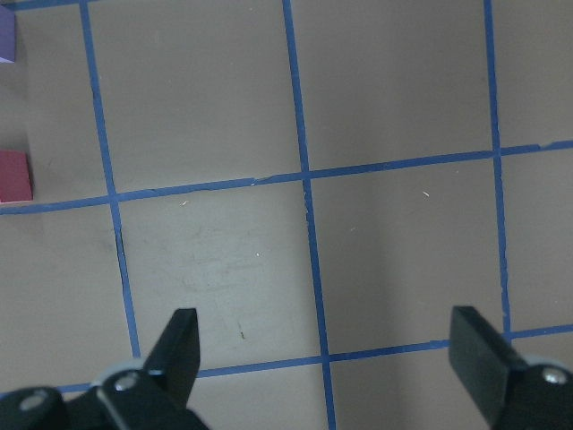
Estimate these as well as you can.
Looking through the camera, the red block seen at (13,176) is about 482 mm away.
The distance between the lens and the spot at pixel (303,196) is 521 mm.
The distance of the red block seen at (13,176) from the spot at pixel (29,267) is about 118 mm.
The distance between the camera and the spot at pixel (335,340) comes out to 540 mm.
